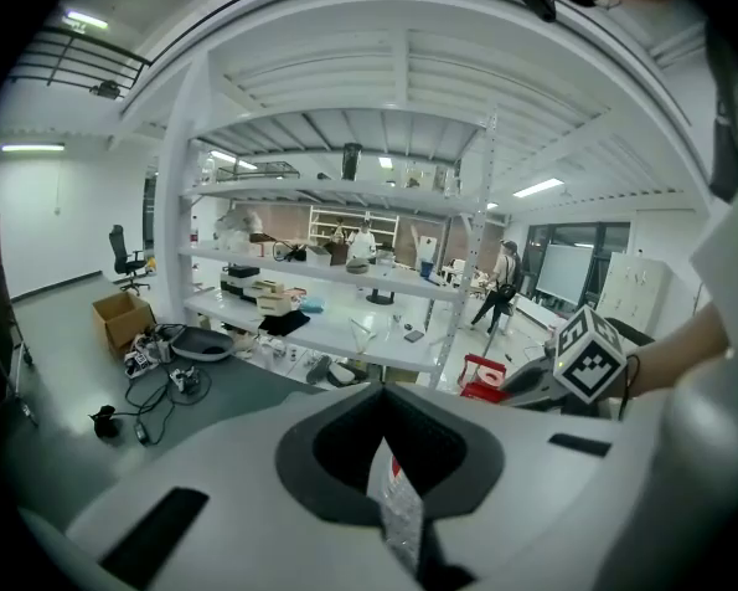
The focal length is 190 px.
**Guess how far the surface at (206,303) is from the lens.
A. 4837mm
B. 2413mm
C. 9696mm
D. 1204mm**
D

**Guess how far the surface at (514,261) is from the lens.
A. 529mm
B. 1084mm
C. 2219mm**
C

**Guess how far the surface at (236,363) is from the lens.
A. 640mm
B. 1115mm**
B

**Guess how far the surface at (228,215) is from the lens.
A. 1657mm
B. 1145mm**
B

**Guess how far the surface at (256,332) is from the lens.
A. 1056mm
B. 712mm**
A

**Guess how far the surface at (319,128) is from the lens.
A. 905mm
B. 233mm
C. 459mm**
A

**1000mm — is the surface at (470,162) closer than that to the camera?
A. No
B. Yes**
A

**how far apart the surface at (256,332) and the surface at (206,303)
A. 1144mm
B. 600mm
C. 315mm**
B

